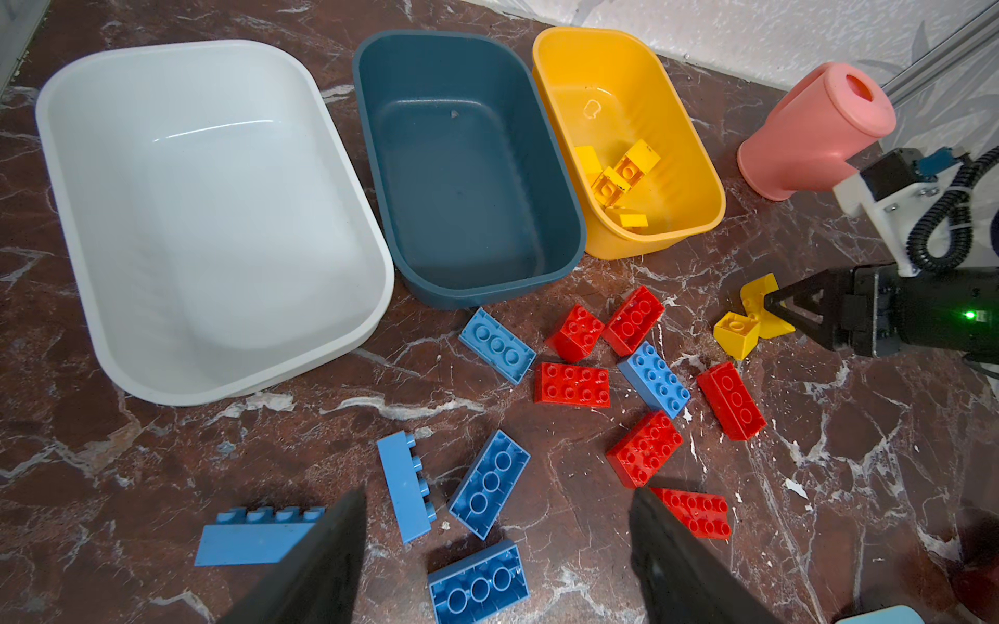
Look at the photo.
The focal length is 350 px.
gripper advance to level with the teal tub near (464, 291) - 16.9 cm
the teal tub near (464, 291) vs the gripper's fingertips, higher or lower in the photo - higher
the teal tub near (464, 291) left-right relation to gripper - left
